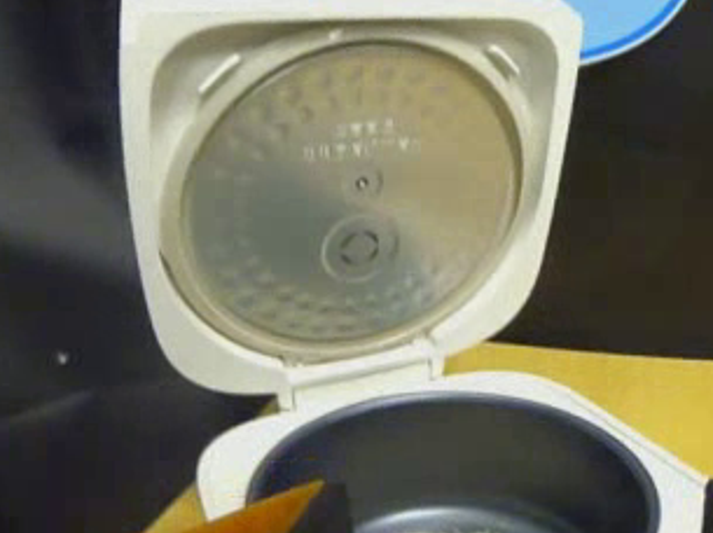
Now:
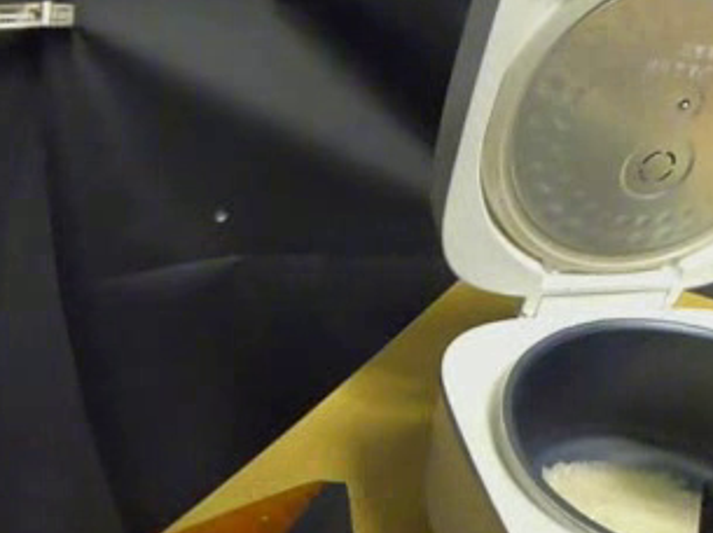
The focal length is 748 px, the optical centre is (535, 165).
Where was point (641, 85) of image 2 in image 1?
[307, 174]
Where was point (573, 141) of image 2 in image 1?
[259, 241]
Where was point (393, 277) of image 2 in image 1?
hidden
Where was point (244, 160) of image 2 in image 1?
[66, 296]
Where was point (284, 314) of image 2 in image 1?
[150, 437]
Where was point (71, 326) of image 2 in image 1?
out of view
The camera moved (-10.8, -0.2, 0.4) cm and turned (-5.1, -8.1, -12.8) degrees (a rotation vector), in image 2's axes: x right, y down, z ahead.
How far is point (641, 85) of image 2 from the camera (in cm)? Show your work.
In image 1: (307, 174)
Lens distortion: too large to triangulate
Depth ≈ 36.3 cm
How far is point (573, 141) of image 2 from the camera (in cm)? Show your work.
In image 1: (259, 241)
Lens distortion: too large to triangulate
Depth ≈ 37.1 cm
